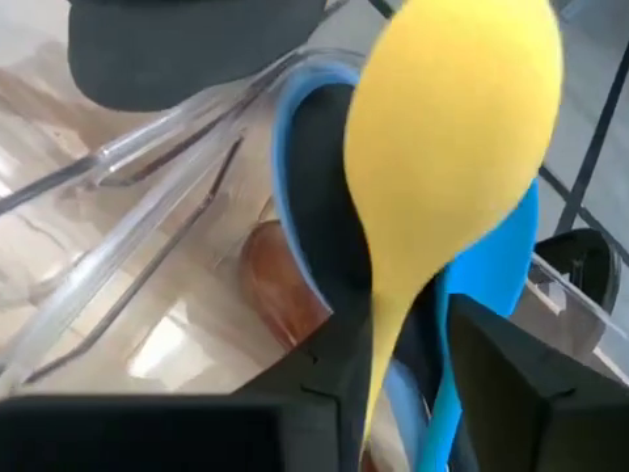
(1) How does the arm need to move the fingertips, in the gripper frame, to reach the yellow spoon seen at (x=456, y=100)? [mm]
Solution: right: 6, up: 52, back: 11
